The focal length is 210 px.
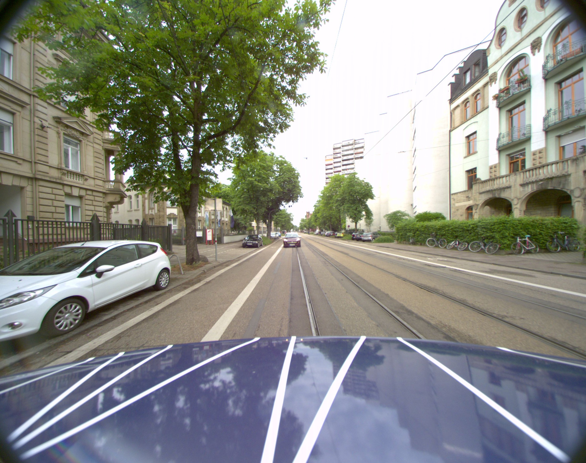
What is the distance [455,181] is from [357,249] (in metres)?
14.6

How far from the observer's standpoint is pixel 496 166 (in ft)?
55.9

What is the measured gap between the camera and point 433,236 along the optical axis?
16.5 metres

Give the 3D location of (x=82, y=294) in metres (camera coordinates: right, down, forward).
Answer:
(-3.77, 1.08, 3.66)

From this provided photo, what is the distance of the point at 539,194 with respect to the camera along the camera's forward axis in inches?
553

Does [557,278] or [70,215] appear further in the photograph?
[70,215]

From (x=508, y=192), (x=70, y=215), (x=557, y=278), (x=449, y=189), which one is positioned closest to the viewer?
(x=557, y=278)

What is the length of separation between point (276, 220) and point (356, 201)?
87.5ft

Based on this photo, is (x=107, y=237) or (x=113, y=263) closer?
(x=113, y=263)

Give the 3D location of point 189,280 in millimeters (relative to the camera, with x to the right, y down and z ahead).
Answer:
(-3850, 1710, 7596)

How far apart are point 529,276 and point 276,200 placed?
107ft

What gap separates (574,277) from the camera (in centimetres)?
643

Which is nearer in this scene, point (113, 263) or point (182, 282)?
point (113, 263)

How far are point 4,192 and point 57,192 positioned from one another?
6.40 feet

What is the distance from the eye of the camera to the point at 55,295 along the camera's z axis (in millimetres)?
3326

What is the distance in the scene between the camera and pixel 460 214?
2145 centimetres

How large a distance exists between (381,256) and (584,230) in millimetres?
7562

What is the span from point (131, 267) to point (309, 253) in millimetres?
10541

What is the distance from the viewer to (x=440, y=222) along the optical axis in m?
17.9

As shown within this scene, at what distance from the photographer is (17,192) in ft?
37.3

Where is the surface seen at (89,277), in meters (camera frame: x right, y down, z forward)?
(-3.84, 0.83, 3.86)

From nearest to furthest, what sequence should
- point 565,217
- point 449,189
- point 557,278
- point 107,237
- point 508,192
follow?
point 557,278
point 107,237
point 565,217
point 508,192
point 449,189

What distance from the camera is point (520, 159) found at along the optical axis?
1566 cm
